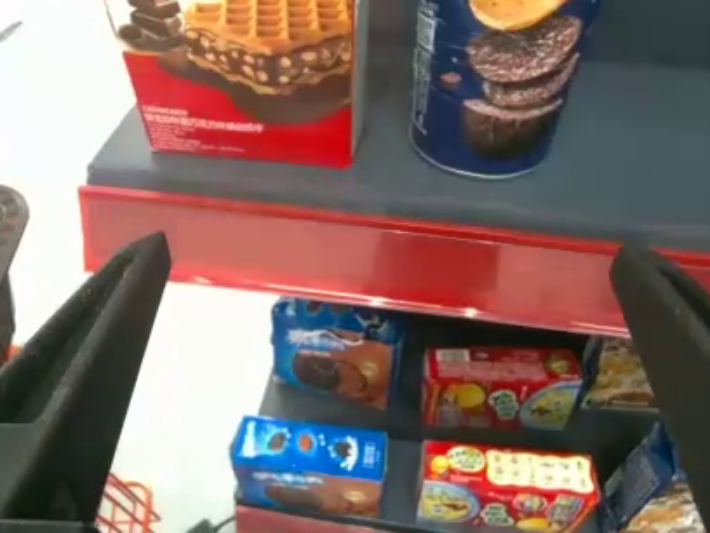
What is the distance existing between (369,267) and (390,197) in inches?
1.21

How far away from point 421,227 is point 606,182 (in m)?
0.086

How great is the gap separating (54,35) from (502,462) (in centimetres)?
219.9

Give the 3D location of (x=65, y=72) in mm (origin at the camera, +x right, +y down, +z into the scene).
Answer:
(-961, -644, 1888)

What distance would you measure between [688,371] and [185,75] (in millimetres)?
203

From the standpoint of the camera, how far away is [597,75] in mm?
311

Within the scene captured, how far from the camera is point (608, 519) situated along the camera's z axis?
1.626 feet

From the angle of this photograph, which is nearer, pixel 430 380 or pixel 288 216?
pixel 288 216

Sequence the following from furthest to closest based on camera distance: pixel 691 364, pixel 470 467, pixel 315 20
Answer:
pixel 470 467 > pixel 315 20 > pixel 691 364

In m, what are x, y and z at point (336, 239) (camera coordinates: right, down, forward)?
(-0.007, -0.011, 0.244)

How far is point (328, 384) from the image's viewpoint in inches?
23.18

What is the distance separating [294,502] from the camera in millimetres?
505

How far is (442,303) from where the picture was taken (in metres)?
0.248

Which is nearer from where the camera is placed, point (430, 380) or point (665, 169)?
point (665, 169)

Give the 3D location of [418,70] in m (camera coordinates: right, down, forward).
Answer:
(0.026, -0.080, 0.236)

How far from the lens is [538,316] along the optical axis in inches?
9.61

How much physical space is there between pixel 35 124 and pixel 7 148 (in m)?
0.121

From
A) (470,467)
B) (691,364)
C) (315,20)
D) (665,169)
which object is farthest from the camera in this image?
(470,467)

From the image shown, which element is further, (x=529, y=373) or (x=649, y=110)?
(x=529, y=373)

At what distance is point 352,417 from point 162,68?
435 mm

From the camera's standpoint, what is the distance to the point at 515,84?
216 millimetres

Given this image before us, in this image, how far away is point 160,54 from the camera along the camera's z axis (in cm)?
22.3

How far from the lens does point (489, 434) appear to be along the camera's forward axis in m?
0.573
